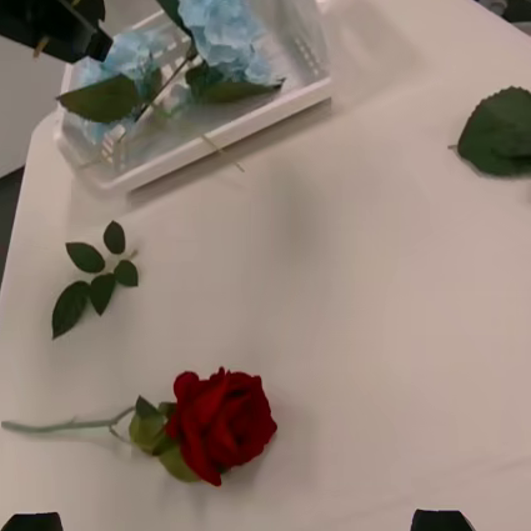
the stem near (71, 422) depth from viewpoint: 48.3 cm
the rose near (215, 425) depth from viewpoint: 34.8 cm
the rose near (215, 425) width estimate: 7.8 cm
